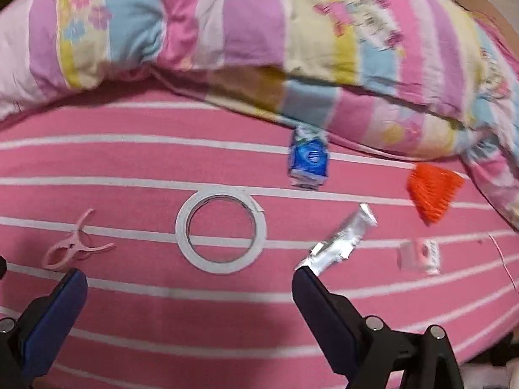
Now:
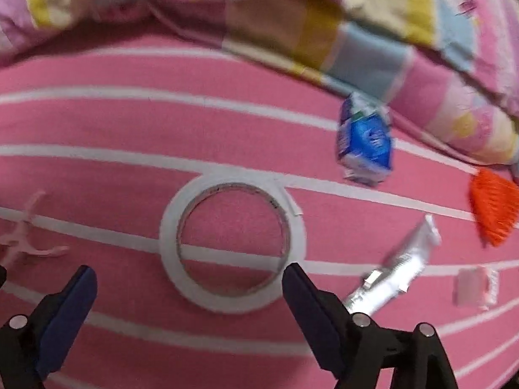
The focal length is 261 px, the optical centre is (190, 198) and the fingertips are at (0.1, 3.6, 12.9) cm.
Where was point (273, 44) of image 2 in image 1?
[241, 96]
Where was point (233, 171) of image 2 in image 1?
[217, 187]
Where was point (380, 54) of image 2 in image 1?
[315, 97]
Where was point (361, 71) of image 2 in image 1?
[303, 110]
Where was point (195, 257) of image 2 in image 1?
[199, 242]
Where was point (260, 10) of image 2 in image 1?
[231, 74]
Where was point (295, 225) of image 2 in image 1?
[259, 218]
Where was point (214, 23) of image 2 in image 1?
[199, 83]
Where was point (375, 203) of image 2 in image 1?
[317, 200]
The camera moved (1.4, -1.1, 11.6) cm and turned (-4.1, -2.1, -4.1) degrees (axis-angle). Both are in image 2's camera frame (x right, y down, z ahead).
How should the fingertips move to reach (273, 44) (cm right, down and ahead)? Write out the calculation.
Match in image 1: (241, 96)
Lens distortion: too large to triangulate
Estimated depth ≈ 21.0 cm
Right of the camera ≈ 8.0 cm
Down from the camera ≈ -14.8 cm
From the fingertips = (right, down, depth) - fingertips = (8.0, -14.8, 21.0) - (0.1, 3.6, 12.9) = (7.9, -18.4, 8.1) cm
Between the fingers? no
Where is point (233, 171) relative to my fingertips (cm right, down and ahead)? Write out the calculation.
Match in image 1: (217, 187)
Lens distortion: small
With the camera's turn undone = (217, 187) rotated by (4.1, 2.1, 4.1) degrees = (228, 170)
Parallax in x = 228 - 233 = -5 px, too small to triangulate
Estimated depth ≈ 19.6 cm
Right of the camera = (x - centre x) · depth / focal length = (233 - 190) · 19.6 / 261 = 3.2 cm
Down from the camera = (y - centre y) · depth / focal length = (171 - 198) · 19.6 / 261 = -2.0 cm
From the fingertips = (right, down, depth) - fingertips = (3.2, -2.0, 19.6) - (0.1, 3.6, 12.9) = (3.1, -5.6, 6.7) cm
Between the fingers? no
